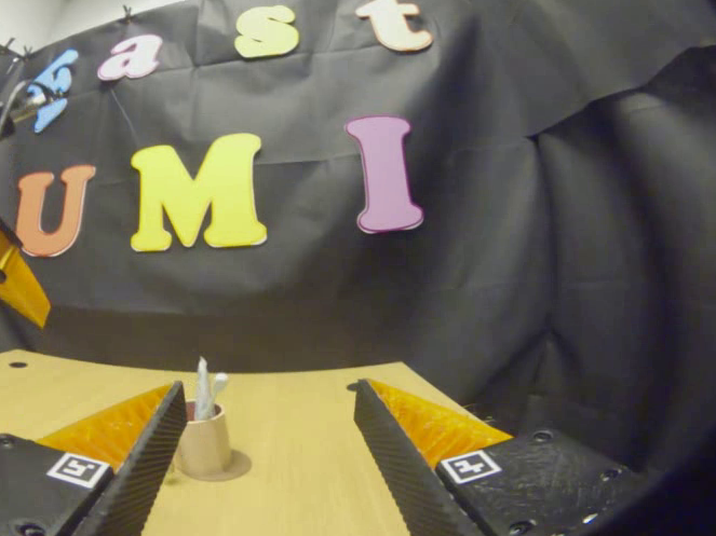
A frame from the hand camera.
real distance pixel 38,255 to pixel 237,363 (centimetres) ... 70
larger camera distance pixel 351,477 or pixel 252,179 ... pixel 252,179
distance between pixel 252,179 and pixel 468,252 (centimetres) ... 56
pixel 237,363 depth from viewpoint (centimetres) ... 78
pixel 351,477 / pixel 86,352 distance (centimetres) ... 80
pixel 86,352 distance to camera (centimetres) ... 70
